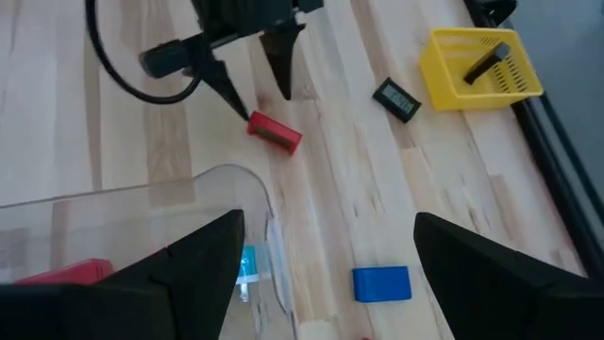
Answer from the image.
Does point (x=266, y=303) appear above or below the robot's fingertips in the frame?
below
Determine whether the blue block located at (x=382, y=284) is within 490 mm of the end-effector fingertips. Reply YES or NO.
YES
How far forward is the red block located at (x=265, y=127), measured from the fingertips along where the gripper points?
246 mm
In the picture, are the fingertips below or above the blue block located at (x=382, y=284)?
above
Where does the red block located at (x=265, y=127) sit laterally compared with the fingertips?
52 mm to the left
